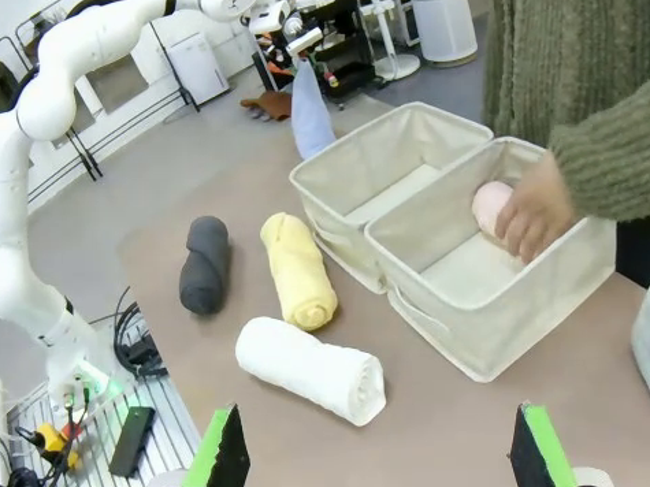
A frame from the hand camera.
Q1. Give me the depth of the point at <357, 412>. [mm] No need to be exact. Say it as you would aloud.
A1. Five hundred eighty-six millimetres

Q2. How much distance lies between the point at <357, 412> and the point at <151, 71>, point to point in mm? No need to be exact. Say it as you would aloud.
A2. Four thousand three hundred eight millimetres

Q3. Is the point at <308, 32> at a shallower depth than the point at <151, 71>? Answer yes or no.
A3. Yes

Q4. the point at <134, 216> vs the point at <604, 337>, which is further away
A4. The point at <134, 216>

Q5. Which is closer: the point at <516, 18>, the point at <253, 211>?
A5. The point at <516, 18>

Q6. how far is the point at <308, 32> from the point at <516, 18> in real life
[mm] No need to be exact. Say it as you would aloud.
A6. Four hundred fifty-five millimetres

